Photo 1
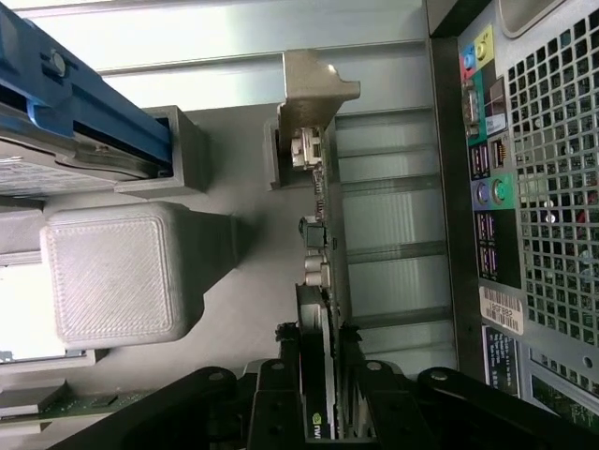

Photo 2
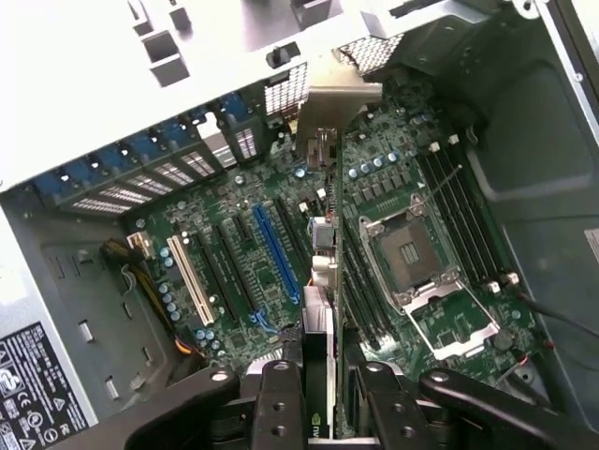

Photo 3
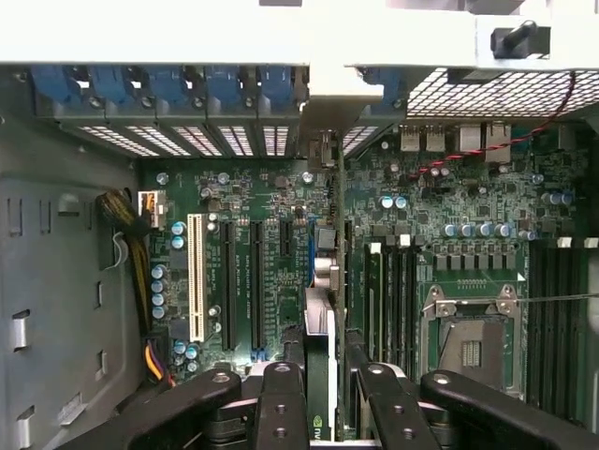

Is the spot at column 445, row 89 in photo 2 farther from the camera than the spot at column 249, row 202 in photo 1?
Yes

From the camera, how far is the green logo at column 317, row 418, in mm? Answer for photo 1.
132

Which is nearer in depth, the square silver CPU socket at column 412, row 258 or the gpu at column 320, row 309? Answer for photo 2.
gpu

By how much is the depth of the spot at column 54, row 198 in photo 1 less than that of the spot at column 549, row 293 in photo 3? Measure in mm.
66

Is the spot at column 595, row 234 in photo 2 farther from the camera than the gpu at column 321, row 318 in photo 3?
Yes

